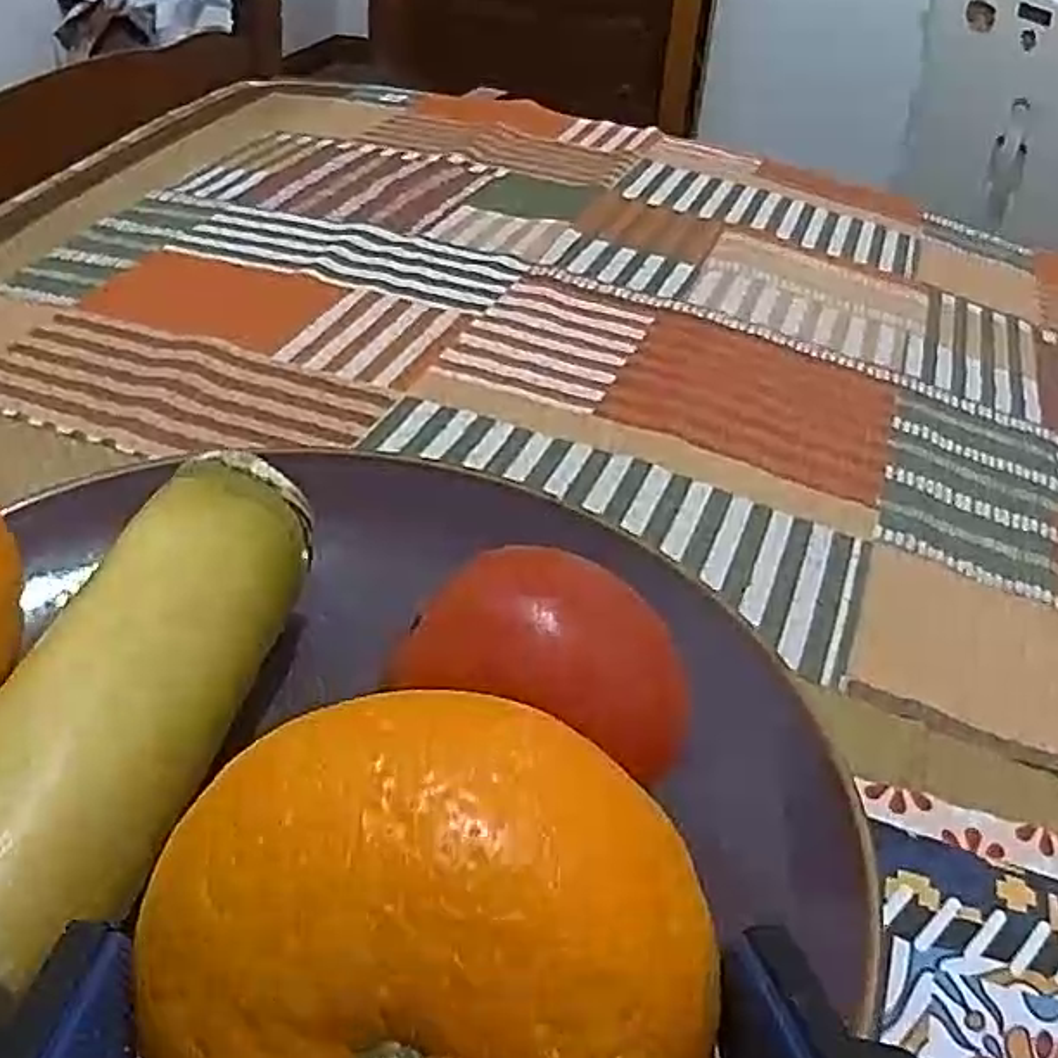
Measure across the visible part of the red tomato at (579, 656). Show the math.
Real size ≈ 4.2 cm
Edges: (429, 600), (690, 698)
Size in the image = √((690 - 429)² + (698 - 600)²) = 279 px
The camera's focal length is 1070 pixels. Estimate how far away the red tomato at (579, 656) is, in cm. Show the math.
Distance from the camera = focal length × real size / size in the image = 1070 × 4.2 / 279 = 16.1 cm
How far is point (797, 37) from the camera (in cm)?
154.2
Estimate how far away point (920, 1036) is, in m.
0.161
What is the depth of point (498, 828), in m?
0.101
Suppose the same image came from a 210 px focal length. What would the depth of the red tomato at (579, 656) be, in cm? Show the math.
Distance from the camera = focal length × real size / size in the image = 210 × 4.2 / 279 = 3.2 cm
